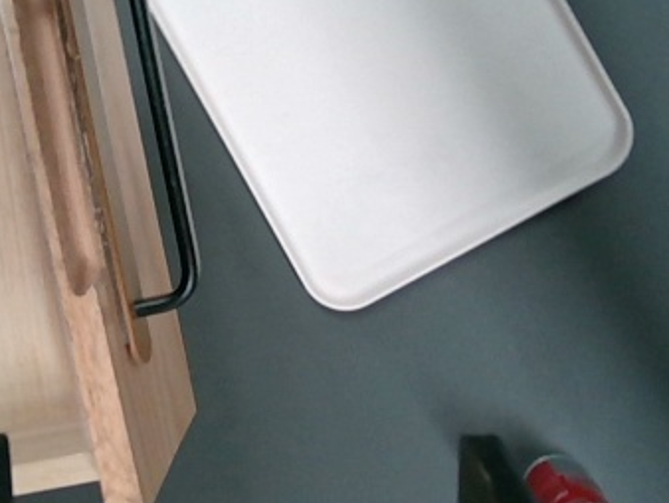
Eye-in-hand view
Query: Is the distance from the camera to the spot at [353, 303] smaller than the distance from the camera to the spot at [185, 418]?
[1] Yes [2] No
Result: 2
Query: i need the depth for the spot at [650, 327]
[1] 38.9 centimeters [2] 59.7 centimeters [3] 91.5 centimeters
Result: 2
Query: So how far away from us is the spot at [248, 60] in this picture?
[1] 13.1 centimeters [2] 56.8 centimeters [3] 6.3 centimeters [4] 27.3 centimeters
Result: 2
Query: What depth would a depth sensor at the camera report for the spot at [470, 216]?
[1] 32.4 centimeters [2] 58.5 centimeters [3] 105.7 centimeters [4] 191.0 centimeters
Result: 2
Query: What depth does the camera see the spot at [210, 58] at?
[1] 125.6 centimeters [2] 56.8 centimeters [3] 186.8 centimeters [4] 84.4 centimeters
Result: 2
